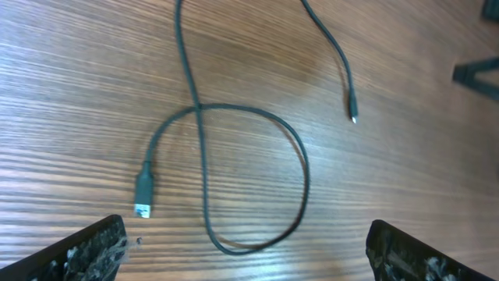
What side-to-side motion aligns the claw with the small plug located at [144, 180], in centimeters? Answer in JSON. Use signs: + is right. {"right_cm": -8.7}
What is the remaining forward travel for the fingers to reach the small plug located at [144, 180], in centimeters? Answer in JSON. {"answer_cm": 10.3}
